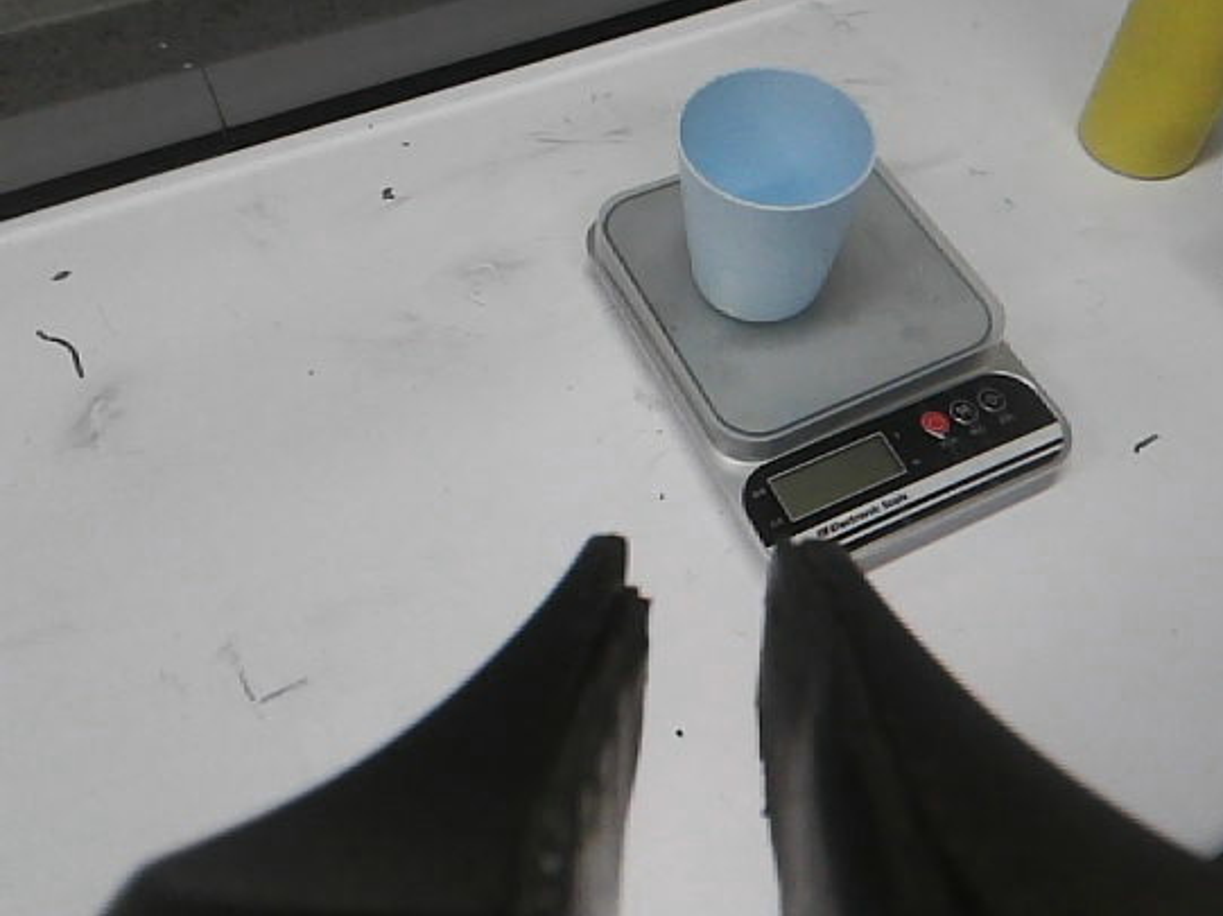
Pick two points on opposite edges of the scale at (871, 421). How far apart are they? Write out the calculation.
Actual size ≈ 14.4 cm
Edge pixels: (687, 421), (965, 264)
Size in pixels = sqrt((965 - 687)^2 + (421 - 264)^2) = 319 px
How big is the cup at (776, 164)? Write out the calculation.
Actual size ≈ 9.8 cm
Edge pixels: (776, 71), (776, 320)
Size in pixels = 320 - 71 = 249 px
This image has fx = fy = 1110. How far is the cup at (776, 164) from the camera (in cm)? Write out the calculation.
Distance = focal length * actual size / size in pixels = 1110 * 9.8 / 249 = 43.7 cm
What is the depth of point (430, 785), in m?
0.069
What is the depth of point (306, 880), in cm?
5.8
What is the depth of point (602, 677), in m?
0.093
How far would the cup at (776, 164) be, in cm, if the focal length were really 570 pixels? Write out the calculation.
Distance = focal length * actual size / size in pixels = 570 * 9.8 / 249 = 22.4 cm
